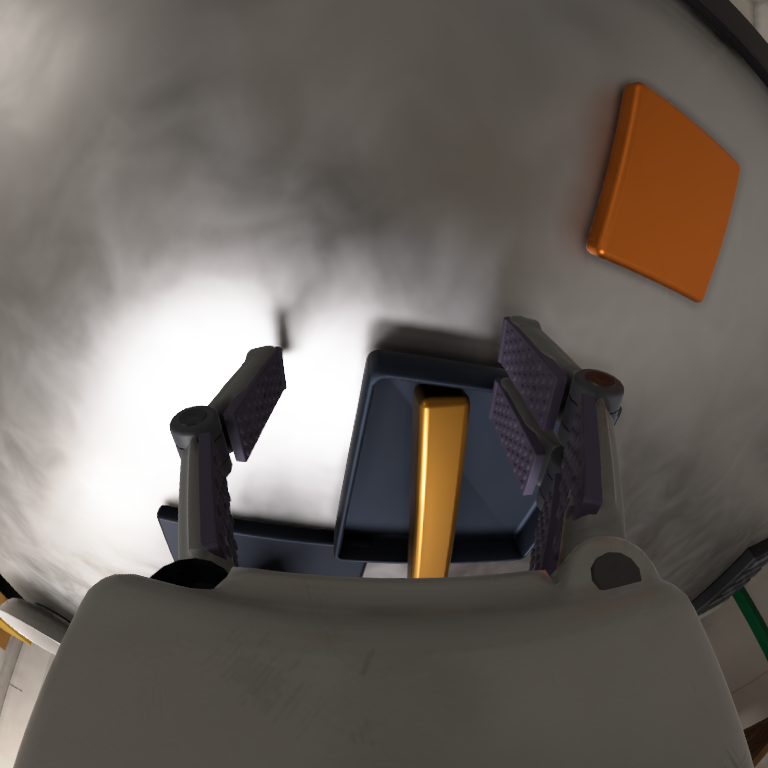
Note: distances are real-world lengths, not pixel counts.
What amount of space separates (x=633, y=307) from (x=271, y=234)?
0.172 meters

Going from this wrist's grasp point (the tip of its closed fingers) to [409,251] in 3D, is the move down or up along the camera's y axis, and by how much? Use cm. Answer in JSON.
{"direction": "up", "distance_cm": 5.1}

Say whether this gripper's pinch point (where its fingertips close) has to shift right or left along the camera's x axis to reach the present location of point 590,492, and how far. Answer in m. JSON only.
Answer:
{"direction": "right", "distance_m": 0.032}

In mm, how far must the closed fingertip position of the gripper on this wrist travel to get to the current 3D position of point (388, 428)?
50

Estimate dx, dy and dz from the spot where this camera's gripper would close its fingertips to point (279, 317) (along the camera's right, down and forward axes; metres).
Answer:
(-0.045, -0.027, 0.015)

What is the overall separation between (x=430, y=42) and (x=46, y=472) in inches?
13.16

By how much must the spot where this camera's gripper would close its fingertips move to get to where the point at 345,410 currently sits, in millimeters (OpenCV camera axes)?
(-20, 13, 41)

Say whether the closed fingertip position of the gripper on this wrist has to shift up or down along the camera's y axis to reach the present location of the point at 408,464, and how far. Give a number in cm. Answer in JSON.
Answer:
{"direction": "down", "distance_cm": 4.2}

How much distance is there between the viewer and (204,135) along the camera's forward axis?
0.342ft

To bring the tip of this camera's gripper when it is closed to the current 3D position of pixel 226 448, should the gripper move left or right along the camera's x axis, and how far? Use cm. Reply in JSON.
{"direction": "left", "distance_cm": 4.8}

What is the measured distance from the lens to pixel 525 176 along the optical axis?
0.400 feet

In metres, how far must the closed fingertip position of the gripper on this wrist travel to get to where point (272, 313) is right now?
0.057

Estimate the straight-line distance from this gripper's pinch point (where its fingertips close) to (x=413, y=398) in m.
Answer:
0.030

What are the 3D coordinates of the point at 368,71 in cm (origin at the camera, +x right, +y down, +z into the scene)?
(-0.6, -11.2, 9.8)

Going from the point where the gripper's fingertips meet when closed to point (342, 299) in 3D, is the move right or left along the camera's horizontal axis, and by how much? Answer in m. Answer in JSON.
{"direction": "left", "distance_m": 0.019}

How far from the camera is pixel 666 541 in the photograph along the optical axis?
11.83 inches

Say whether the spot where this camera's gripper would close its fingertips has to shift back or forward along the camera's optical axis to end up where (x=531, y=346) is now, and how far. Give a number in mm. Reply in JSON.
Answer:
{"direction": "back", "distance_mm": 25}

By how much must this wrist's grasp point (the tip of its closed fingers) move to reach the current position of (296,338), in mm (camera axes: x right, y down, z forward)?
(-39, -19, 21)

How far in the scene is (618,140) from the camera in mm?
107

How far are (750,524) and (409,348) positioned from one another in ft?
2.233
